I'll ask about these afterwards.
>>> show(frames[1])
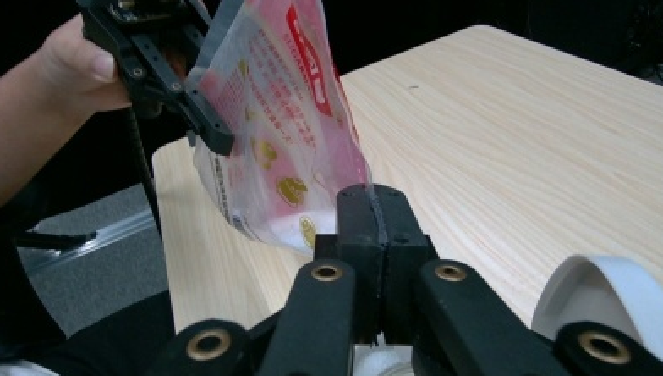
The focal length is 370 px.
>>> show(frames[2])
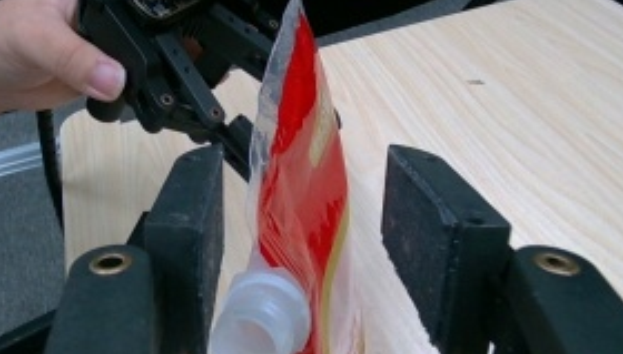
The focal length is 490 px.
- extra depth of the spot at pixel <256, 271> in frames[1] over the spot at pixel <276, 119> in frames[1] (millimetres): 179
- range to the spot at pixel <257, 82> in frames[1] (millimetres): 168
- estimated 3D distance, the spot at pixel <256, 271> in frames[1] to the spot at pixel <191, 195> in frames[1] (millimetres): 157
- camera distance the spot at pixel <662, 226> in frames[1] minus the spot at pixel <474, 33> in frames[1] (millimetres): -323
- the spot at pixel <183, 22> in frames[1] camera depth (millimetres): 252
